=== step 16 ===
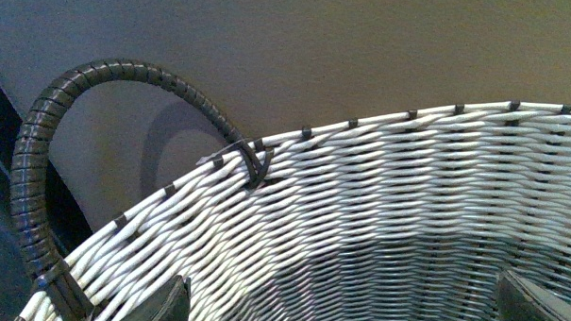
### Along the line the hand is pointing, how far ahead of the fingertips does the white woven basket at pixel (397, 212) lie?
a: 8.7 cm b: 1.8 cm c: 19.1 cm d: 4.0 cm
c

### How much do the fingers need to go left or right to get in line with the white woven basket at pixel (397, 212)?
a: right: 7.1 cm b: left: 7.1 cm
a

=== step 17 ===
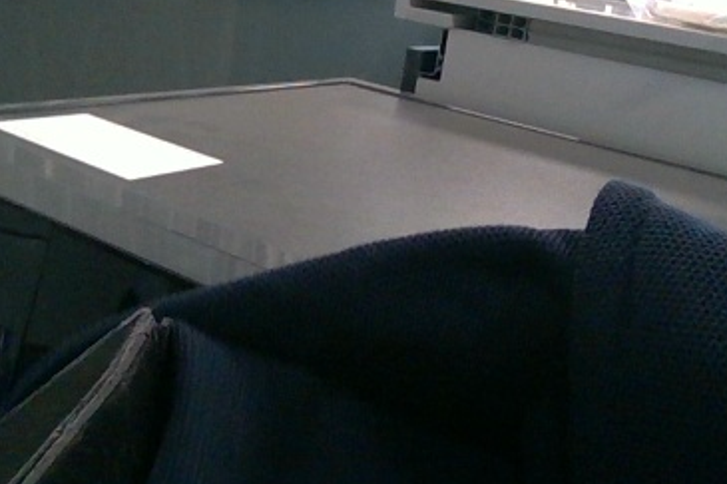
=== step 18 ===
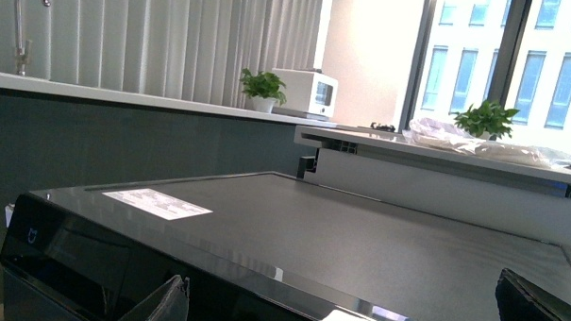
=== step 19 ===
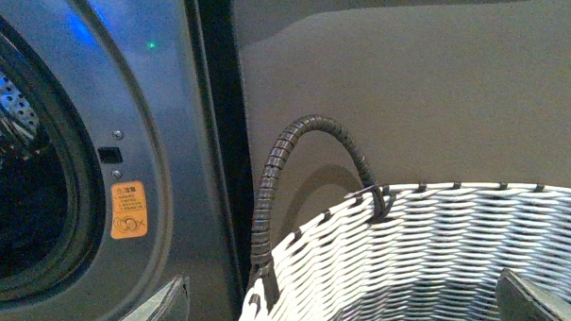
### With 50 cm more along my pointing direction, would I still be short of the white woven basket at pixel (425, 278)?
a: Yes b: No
b

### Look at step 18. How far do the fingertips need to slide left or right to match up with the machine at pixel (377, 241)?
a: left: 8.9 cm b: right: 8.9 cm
b

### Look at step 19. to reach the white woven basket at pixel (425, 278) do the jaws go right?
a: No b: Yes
b

